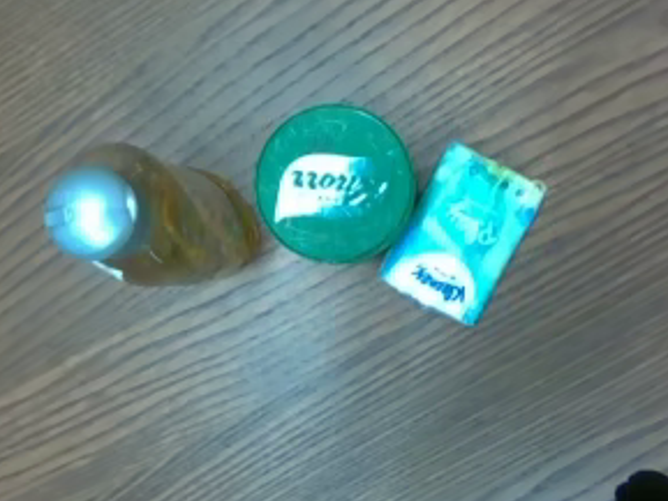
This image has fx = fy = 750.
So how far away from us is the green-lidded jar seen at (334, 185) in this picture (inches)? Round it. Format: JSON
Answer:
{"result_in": 12}
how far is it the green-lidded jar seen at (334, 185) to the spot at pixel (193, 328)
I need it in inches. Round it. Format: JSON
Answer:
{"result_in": 5}
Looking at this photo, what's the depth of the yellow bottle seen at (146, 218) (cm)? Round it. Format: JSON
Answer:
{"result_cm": 23}
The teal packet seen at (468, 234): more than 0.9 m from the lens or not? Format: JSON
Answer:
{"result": false}
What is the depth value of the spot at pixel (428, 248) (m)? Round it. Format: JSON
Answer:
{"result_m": 0.36}
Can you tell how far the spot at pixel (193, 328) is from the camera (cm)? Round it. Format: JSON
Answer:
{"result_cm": 39}
